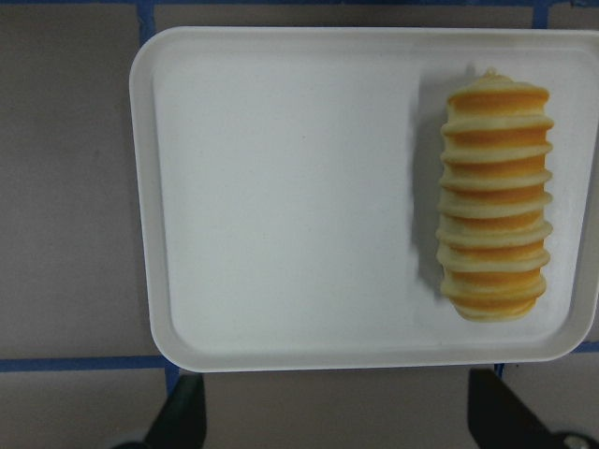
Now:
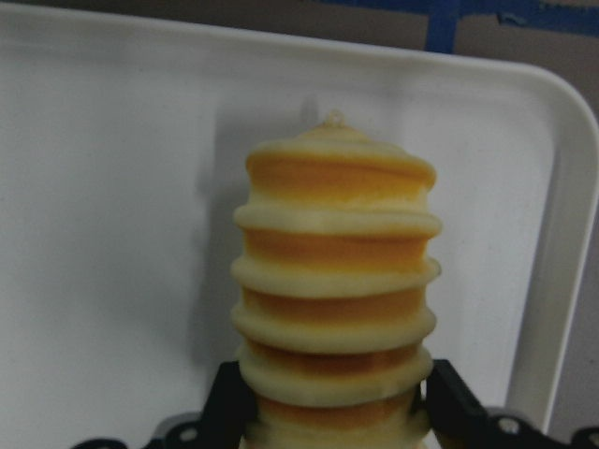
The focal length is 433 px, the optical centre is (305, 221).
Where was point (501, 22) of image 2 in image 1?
[573, 6]
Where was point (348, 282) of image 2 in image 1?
[519, 150]
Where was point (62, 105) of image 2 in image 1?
[336, 79]
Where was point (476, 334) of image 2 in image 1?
[565, 185]
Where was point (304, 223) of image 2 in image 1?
[496, 124]
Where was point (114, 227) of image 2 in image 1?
[364, 146]
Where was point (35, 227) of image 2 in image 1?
[321, 150]
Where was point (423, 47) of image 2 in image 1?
[531, 25]
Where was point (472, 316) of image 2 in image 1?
[562, 175]
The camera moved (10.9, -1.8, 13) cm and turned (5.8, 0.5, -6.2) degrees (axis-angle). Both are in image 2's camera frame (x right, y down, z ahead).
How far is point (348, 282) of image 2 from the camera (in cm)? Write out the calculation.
In image 1: (519, 150)
Lens distortion: small
Without the rotation = (519, 150) rotated by (-5.8, -0.5, 6.2) degrees = (516, 217)
Shift in x = 516 - 348 = 168 px
Pixels from centre = 516 - 305 = 211 px
Depth = (focal length · move right - pixels from centre · move ahead) / shift = (433 · 10.9 - 211 · 13) / 168 = (4719.7 - 2743) / 168 = 1976.7 / 168 = 11.8 cm
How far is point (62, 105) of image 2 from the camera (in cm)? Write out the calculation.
In image 1: (336, 79)
Lens distortion: small
Without the rotation = (336, 79) rotated by (-5.8, -0.5, 6.2) degrees = (344, 130)
Shift in x = 344 - 62 = 282 px
Pixels from centre = 344 - 305 = 39 px
Depth = (focal length · move right - pixels from centre · move ahead) / shift = (433 · 10.9 - 39 · 13) / 282 = (4719.7 - 507) / 282 = 4212.7 / 282 = 14.9 cm
